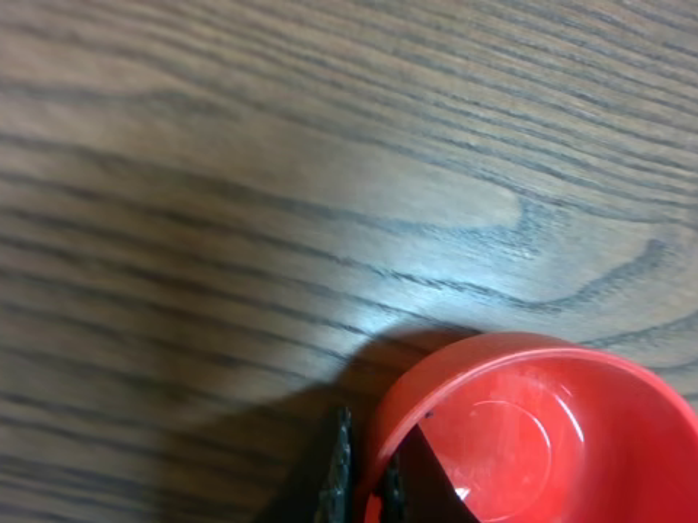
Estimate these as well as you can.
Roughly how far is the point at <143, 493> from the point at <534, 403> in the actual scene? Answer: about 3 in
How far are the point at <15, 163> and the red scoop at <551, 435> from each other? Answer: about 5 in
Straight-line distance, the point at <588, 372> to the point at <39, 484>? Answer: about 5 in
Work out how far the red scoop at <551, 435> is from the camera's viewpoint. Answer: about 4 in
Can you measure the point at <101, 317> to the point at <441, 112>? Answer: about 3 in
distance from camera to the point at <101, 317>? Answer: about 4 in
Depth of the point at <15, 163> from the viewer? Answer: about 4 in
